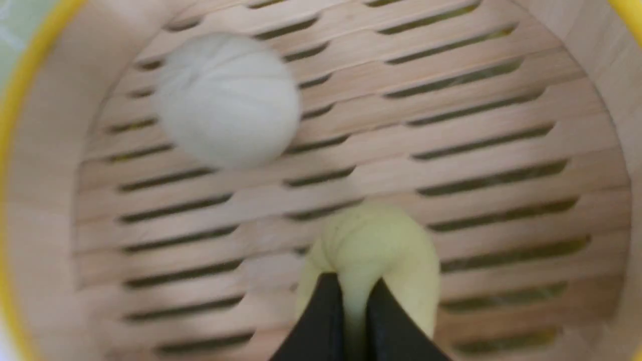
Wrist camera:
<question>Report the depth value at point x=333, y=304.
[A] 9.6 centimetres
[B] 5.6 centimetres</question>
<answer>A</answer>
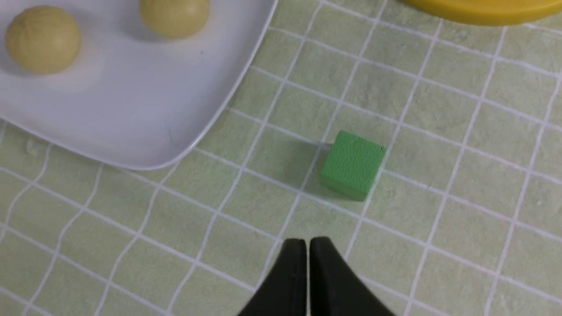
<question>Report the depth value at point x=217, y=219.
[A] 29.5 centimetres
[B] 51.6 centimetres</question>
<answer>A</answer>
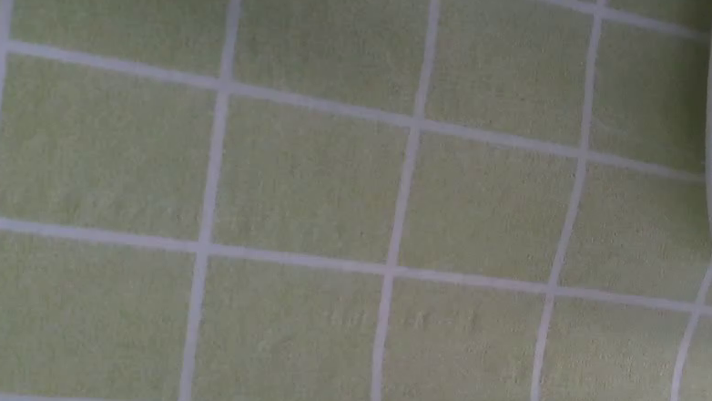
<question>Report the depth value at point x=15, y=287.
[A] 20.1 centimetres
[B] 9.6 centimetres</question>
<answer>A</answer>
